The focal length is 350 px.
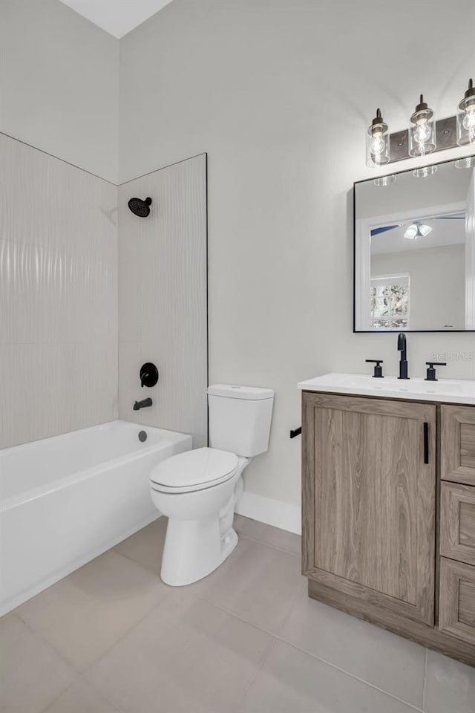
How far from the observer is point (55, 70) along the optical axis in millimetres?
2225

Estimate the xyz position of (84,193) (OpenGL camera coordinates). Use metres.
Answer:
(-1.07, 1.13, -2.41)

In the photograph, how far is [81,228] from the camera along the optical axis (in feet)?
7.88

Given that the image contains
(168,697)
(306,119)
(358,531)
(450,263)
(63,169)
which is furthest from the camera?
(63,169)

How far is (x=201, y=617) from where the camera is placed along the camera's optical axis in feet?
4.41

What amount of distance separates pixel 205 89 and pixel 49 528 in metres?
2.59

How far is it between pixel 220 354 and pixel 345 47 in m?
1.71

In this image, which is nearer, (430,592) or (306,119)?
(430,592)

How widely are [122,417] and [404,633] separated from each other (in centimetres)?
215

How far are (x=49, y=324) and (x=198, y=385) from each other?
1034 mm

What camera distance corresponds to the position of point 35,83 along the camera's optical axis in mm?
2125

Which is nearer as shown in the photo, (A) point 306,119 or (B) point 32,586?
(B) point 32,586

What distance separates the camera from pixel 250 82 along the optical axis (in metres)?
2.01

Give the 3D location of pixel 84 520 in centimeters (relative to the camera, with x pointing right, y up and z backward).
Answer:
(-71, -76, -161)

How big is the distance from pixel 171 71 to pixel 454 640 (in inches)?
131

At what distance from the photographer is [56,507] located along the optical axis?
4.87ft

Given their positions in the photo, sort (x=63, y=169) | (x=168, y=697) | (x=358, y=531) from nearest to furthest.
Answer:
(x=168, y=697), (x=358, y=531), (x=63, y=169)

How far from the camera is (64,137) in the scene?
7.49ft

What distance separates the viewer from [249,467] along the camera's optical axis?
2088mm

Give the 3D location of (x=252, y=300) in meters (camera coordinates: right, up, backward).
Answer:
(0.09, 0.33, -2.03)

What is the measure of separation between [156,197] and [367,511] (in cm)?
229

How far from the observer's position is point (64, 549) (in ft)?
5.05

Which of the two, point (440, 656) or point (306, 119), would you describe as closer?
point (440, 656)
